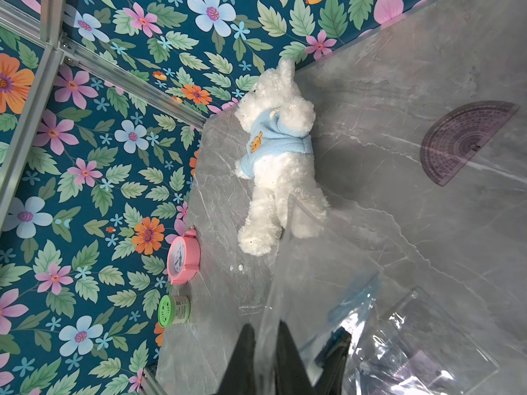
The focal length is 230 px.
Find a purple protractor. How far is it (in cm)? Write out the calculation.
Position in the image: (465, 140)
Edges: (445, 114), (480, 148)
Size in pixels = √((480 - 445)² + (148 - 114)²) = 49 px
Actual size ≈ 5.5 cm
Depth = focal length · actual size / size in pixels = 230 · 5.5 / 49 = 25.8 cm
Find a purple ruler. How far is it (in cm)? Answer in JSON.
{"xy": [419, 374], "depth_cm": 25.0}
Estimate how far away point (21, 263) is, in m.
0.521
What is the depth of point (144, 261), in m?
0.700
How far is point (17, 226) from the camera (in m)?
0.517
